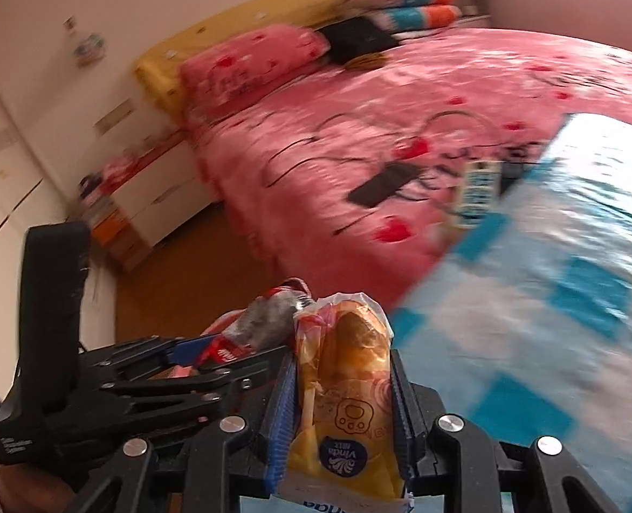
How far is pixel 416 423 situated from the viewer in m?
0.07

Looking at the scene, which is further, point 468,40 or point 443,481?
point 468,40

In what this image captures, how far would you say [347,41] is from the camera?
1387 millimetres

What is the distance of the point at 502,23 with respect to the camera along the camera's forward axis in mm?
1905

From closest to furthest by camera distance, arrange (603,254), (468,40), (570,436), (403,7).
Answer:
(570,436)
(603,254)
(468,40)
(403,7)

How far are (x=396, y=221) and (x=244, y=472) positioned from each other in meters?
0.39

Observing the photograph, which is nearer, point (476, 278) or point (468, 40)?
point (476, 278)

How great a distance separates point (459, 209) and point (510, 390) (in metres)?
0.27

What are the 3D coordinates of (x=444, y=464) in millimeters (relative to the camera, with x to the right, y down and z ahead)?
(29, 48, 62)

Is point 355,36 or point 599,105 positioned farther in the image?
point 355,36

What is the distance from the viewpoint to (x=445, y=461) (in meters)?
0.06

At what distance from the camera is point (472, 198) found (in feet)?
1.24

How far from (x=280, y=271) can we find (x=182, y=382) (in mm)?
524

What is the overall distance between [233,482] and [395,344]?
137mm

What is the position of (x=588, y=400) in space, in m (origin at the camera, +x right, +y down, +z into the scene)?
(0.136, 0.071, 0.115)

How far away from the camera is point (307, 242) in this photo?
0.51m

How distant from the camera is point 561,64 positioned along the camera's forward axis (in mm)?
696

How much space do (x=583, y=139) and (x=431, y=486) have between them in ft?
1.24

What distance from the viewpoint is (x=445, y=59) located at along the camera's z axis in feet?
3.20

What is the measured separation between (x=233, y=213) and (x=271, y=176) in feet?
0.78

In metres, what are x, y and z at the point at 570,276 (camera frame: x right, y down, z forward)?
(0.161, 0.010, 0.169)

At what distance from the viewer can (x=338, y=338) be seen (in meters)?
0.10

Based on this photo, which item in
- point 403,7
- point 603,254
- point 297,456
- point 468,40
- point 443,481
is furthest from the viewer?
point 403,7
